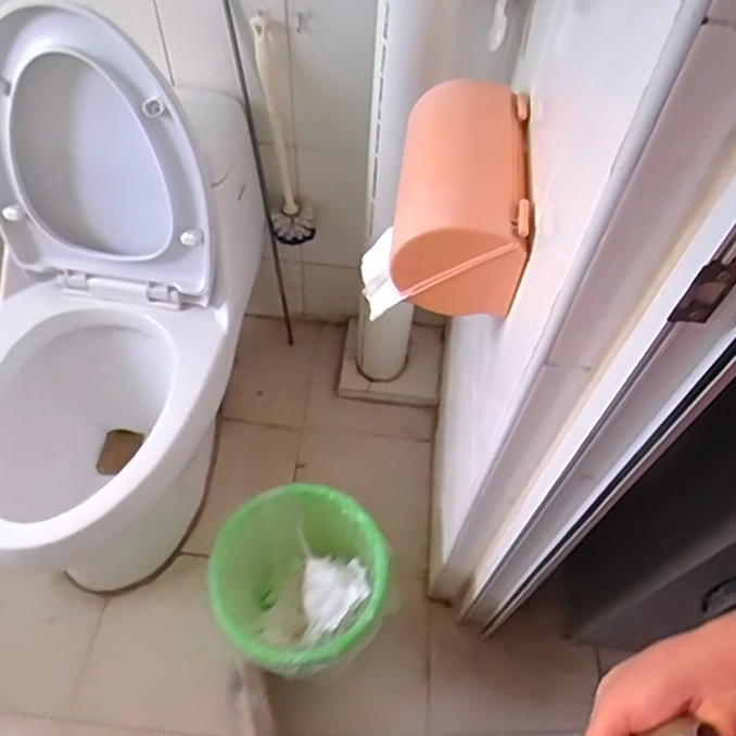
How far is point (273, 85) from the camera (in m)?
1.091
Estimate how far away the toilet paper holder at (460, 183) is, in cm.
71.7
